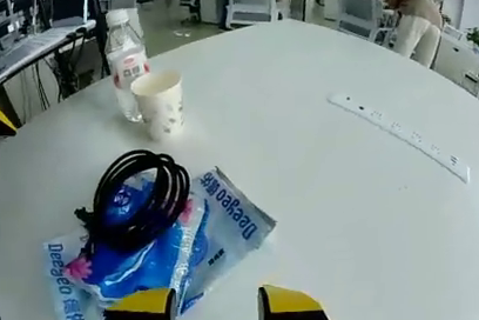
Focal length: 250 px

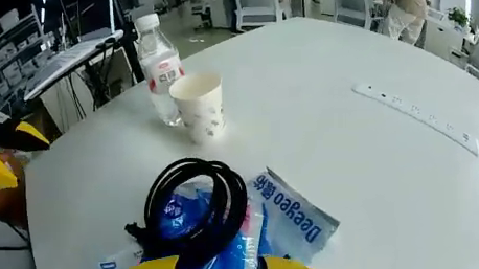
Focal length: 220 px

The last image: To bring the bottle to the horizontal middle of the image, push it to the right.
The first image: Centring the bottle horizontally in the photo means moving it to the right.
